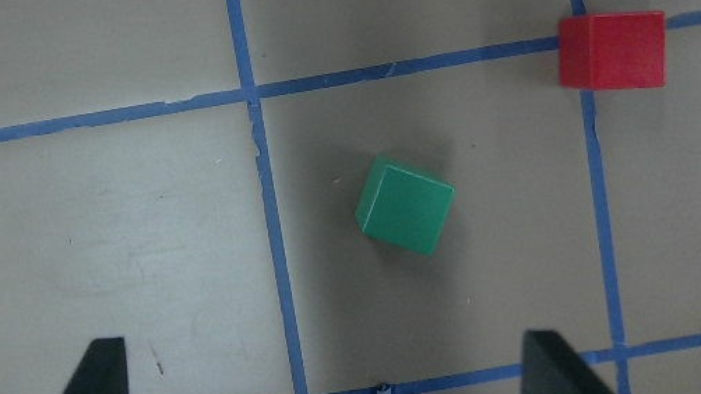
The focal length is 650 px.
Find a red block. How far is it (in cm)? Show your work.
Position in the image: (610, 50)
Edges: (611, 14), (613, 88)
Apparent size = √((613 − 611)² + (88 − 14)²) = 74 px
True size ≈ 4.8 cm
Distance = focal length × true size / apparent size = 650 × 4.8 / 74 = 42.2 cm
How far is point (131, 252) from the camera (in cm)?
48.6
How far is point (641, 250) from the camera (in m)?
0.48
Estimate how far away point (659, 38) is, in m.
0.42
